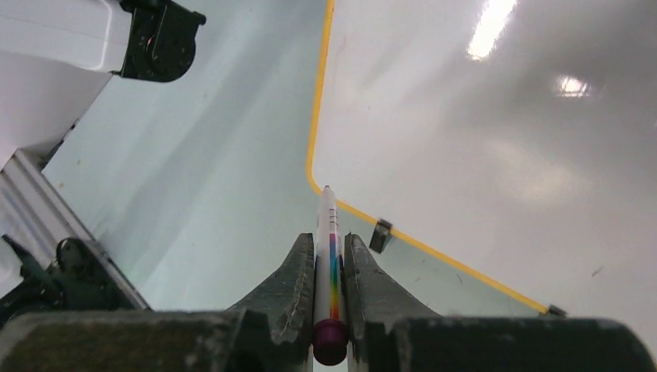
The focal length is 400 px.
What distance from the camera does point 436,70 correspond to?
28.4 cm

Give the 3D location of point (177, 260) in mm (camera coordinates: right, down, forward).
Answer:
(-177, 88, 469)

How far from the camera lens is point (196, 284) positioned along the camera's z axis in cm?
45.2

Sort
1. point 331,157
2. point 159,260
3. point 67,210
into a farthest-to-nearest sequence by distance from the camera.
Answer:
point 67,210 → point 159,260 → point 331,157

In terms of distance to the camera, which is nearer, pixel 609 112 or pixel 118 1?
pixel 609 112

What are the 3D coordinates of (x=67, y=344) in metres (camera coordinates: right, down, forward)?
(-0.022, 0.013, 0.033)

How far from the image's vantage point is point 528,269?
1.015ft

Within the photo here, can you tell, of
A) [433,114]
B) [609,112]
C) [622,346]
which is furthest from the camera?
[433,114]

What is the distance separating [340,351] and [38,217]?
633mm

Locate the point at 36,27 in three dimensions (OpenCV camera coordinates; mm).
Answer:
(-197, -107, 274)

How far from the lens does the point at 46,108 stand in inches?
24.46

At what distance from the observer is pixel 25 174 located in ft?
1.97

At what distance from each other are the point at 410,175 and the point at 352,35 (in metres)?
0.12

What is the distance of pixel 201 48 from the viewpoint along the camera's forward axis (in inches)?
21.62

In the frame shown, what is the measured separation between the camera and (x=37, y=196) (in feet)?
1.90

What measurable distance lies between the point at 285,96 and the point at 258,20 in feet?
0.41

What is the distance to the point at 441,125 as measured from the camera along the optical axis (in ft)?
1.00

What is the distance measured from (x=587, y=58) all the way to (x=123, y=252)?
1.682 feet

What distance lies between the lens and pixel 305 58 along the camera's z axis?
48.7 centimetres

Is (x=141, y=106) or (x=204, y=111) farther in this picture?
(x=141, y=106)

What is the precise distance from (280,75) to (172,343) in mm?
484

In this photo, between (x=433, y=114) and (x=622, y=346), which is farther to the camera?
(x=433, y=114)

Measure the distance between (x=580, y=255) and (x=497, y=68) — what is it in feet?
0.48
